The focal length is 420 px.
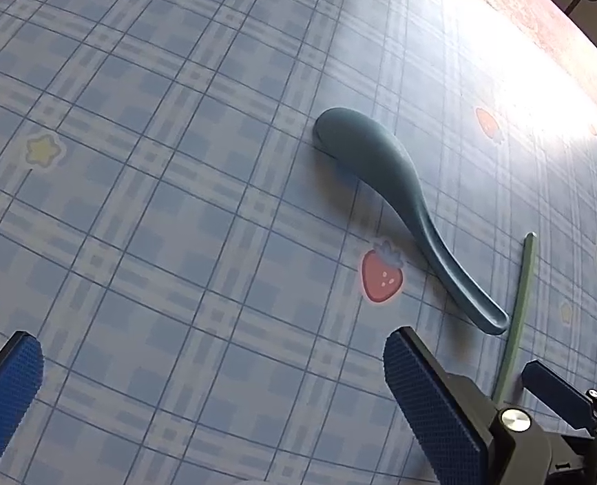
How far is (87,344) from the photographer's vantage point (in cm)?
13.8

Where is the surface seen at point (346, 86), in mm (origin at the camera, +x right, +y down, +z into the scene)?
(29, -86, 227)

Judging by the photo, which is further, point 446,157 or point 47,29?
point 446,157

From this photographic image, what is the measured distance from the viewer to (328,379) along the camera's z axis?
6.87 inches

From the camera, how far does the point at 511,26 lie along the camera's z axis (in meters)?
0.37

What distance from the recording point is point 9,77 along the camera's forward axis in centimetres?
14.9

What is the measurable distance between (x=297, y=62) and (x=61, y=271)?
0.16 m

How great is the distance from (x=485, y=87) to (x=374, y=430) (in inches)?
10.10

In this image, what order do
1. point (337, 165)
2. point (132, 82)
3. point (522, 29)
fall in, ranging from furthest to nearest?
point (522, 29) > point (337, 165) > point (132, 82)

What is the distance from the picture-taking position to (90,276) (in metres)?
0.14

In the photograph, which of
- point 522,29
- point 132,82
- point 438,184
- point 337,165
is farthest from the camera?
point 522,29

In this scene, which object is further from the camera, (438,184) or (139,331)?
(438,184)

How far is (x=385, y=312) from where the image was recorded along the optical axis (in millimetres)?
195

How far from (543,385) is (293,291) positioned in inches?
6.47

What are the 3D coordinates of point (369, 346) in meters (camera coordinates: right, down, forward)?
(0.033, 0.047, 0.187)

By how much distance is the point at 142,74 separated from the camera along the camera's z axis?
0.581ft

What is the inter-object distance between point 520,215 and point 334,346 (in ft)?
0.56

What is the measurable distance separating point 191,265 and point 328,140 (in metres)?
0.09

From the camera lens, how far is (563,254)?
27.9cm

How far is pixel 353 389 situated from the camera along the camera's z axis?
0.584 ft

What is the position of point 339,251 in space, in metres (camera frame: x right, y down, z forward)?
(0.019, 0.004, 0.193)

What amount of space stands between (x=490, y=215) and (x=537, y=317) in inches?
2.97

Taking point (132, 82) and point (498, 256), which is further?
point (498, 256)
